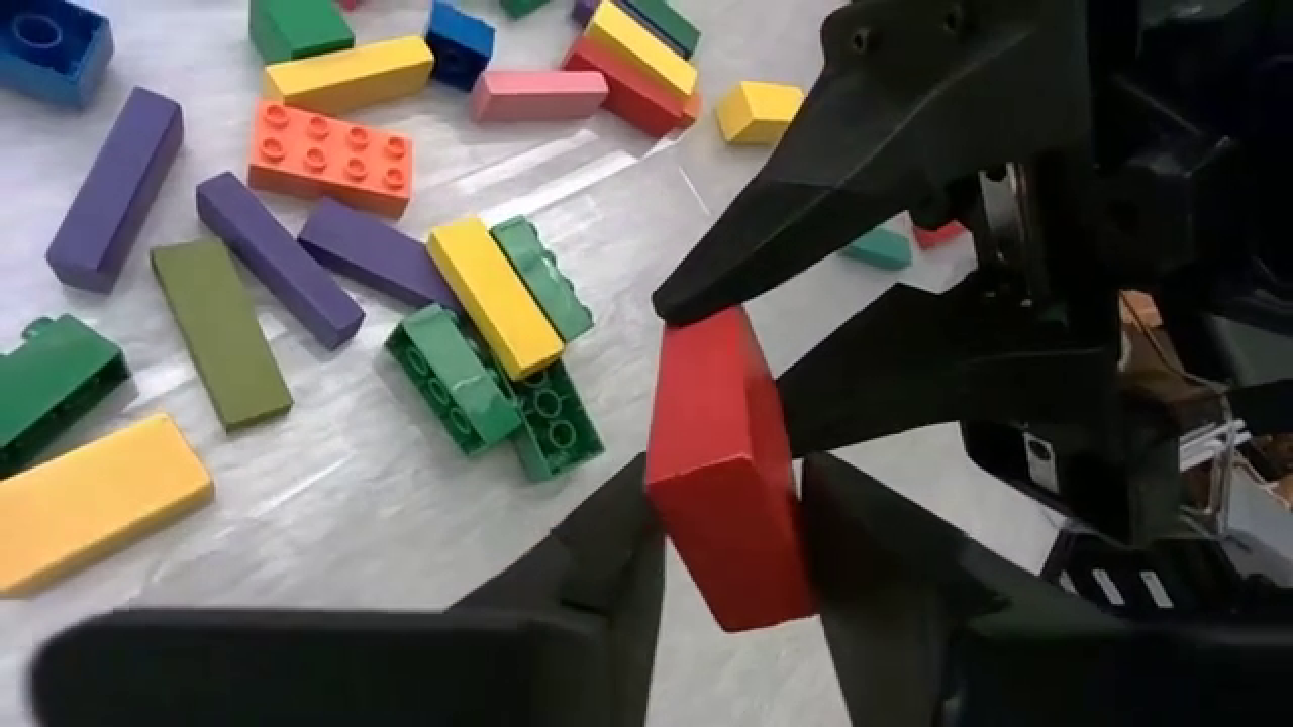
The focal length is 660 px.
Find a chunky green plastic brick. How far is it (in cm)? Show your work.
Position in the image: (550, 285)
Endpoints: (507, 223), (580, 332)
Span in pixels = sqrt((580 - 507)^2 + (332 - 223)^2) = 131 px
True span ≈ 6.1 cm
Distance from the camera = focal length * true span / span in pixels = 660 * 6.1 / 131 = 30.7 cm
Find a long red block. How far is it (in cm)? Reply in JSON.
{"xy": [720, 475], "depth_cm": 8.2}
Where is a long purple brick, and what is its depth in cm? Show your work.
Position in the image: (235, 215)
Endpoints: (259, 277), (294, 243)
Span in pixels = sqrt((294 - 259)^2 + (277 - 243)^2) = 49 px
True span ≈ 2.0 cm
Distance from the camera = focal length * true span / span in pixels = 660 * 2.0 / 49 = 26.9 cm
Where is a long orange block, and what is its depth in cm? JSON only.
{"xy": [320, 154], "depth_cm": 27.6}
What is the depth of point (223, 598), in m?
0.24
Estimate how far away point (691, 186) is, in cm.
42.3
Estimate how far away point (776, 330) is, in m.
0.43
